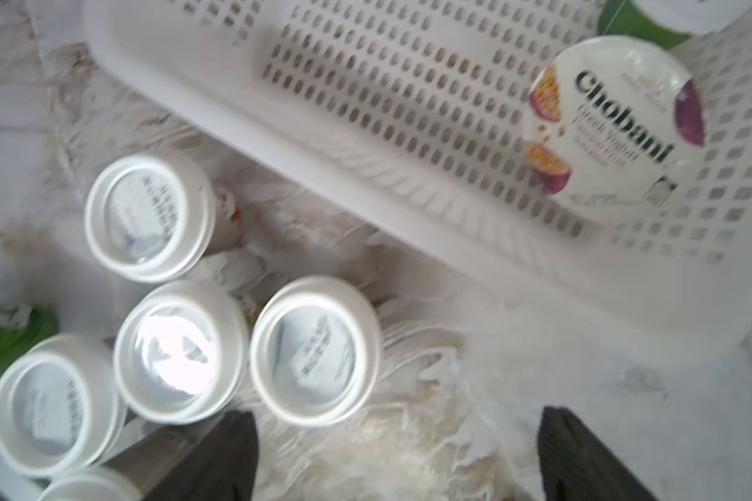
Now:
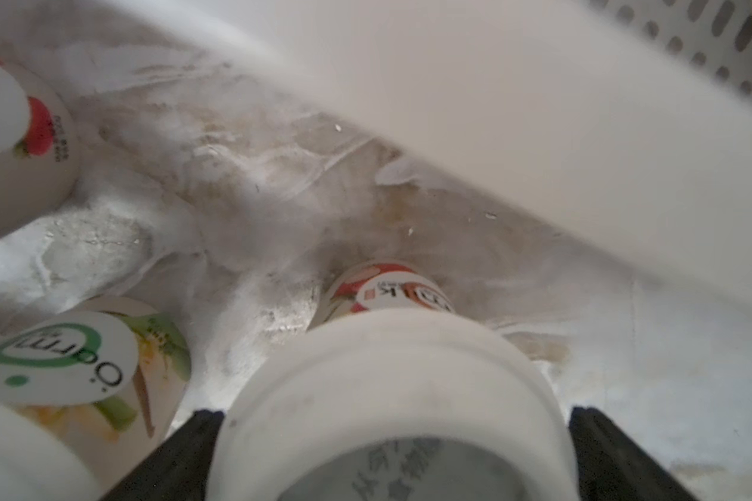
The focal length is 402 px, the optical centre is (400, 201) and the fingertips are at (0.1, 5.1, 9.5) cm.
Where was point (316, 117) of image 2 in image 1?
[342, 213]
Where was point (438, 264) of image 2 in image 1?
[393, 286]
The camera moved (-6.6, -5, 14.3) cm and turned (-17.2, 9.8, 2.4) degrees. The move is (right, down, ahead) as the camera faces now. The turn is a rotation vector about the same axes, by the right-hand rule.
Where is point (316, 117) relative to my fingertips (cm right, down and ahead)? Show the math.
In image 1: (342, 213)
Lens distortion: small
Without the rotation = (342, 213) rotated by (17.2, -9.8, -2.4) degrees = (263, 91)
Shift in x = 263 - 316 = -53 px
Pixels from centre = 263 - 400 = -137 px
Depth = (focal length * move right - pixels from centre * move ahead) / shift = (402 * (-6.6) - (-137) * 14.3) / (-53) = (-2653.2 - (-1959.1)) / (-53) = -694.1 / (-53) = 13.1 cm
Right of the camera = (x - centre x) * depth / focal length = (316 - 400) * 13.1 / 402 = -2.7 cm
Down from the camera = (y - centre y) * depth / focal length = (117 - 201) * 13.1 / 402 = -2.7 cm
From the fingertips = (right, down, depth) - fingertips = (-2.7, -2.7, 13.1) - (0.1, 5.1, 9.5) = (-2.8, -7.8, 3.6) cm
Would the fingertips close on that exact spot? no
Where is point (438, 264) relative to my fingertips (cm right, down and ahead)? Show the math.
In image 1: (393, 286)
Lens distortion: small
Without the rotation = (393, 286) rotated by (17.2, -9.8, -2.4) degrees = (325, 166)
Shift in x = 325 - 438 = -113 px
Pixels from centre = 325 - 400 = -75 px
Depth = (focal length * move right - pixels from centre * move ahead) / shift = (402 * (-6.6) - (-75) * 14.3) / (-113) = (-2653.2 - (-1072.5)) / (-113) = -1580.7 / (-113) = 14.0 cm
Right of the camera ~ 1.3 cm
Down from the camera ~ 2.0 cm
From the fingertips = (right, down, depth) - fingertips = (1.3, 2.0, 14.0) - (0.1, 5.1, 9.5) = (1.2, -3.1, 4.5) cm
Would the fingertips close on that exact spot? no
